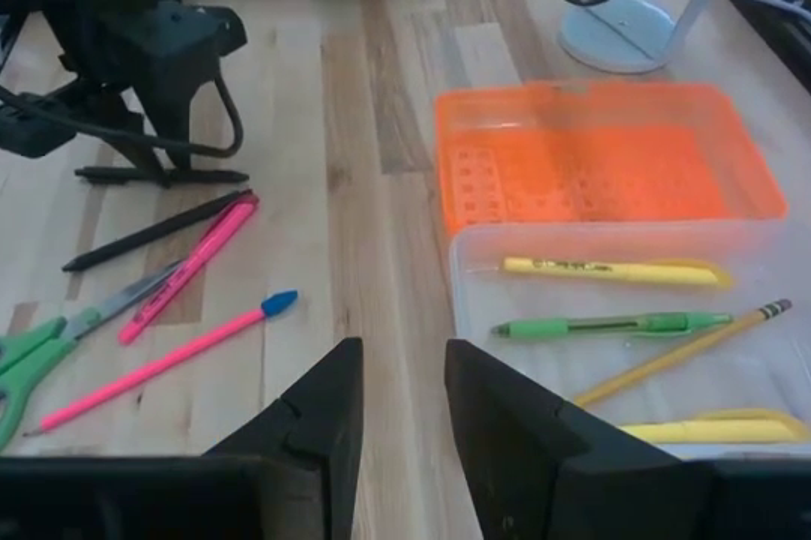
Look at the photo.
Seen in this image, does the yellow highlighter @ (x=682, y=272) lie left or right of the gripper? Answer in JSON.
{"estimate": "right"}
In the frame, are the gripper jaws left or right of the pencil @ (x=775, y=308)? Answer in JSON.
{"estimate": "left"}
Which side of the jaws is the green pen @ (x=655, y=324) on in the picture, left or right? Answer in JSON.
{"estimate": "right"}
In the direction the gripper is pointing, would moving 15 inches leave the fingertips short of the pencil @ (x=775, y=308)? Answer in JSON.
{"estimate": false}
